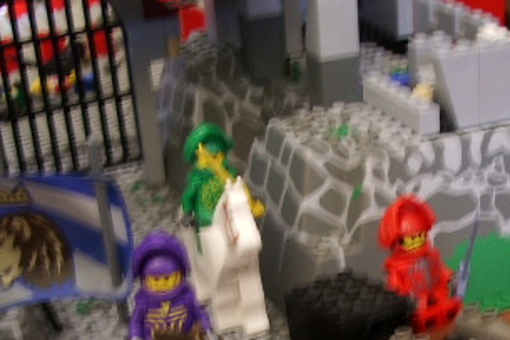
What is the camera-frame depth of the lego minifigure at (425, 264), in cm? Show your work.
Opposite edges: (395, 199), (438, 334)
Actual size parallel to the image plane ~ 4.6 cm
Apparent size = sqrt((438 - 395)**2 + (334 - 199)**2) = 142 px
Focal length ~ 1080 px
Distance from the camera = focal length * actual size / apparent size = 1080 * 4.6 / 142 = 35.0 cm
